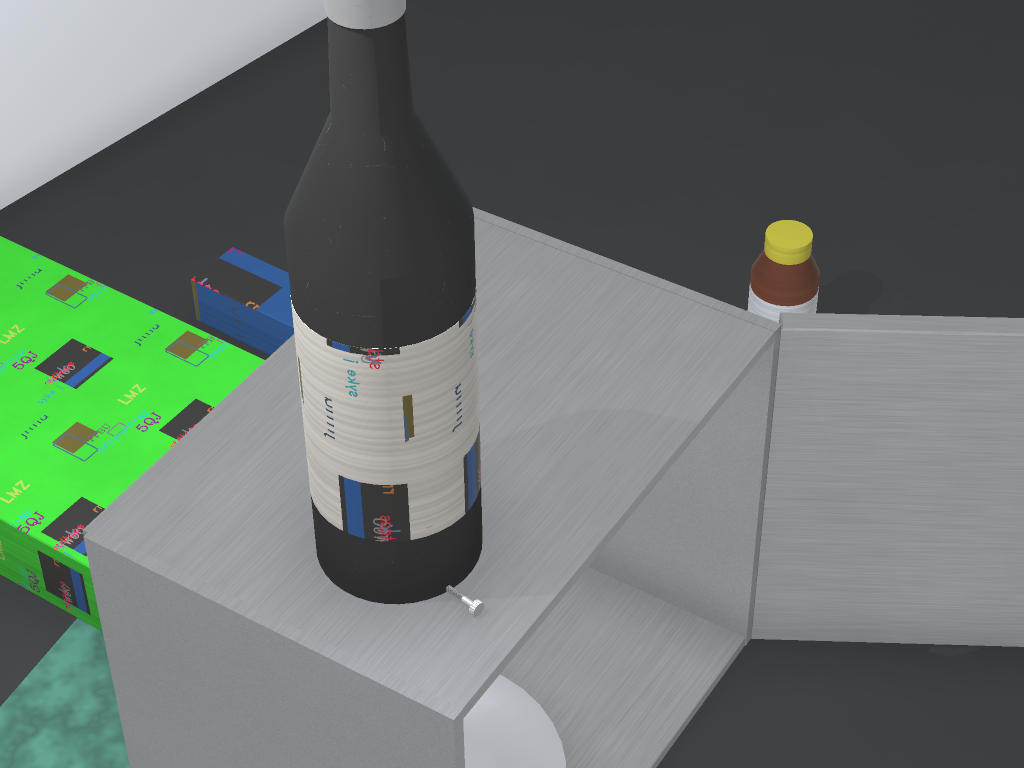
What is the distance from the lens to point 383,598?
959 millimetres

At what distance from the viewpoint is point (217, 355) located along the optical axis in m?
1.366

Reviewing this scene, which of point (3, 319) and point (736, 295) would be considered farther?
point (736, 295)

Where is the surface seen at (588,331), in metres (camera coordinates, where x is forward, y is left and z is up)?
(1.098, -0.039, 0.027)

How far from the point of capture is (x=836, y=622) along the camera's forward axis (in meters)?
1.243

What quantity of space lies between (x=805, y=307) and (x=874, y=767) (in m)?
0.331

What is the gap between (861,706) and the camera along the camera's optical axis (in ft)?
4.008

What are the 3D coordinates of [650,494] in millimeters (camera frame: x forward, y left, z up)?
(1223, -78, -62)

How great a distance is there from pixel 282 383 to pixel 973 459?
370 millimetres

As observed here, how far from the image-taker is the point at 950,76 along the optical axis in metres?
1.690

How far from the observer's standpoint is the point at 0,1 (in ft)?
4.875

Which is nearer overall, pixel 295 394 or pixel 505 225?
pixel 295 394

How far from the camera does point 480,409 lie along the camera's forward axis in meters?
1.055

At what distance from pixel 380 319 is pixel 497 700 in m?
0.408

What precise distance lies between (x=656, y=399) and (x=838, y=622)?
25.3 cm

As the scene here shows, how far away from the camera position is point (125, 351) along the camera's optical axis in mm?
1370

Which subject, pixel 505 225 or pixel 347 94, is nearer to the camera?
pixel 347 94
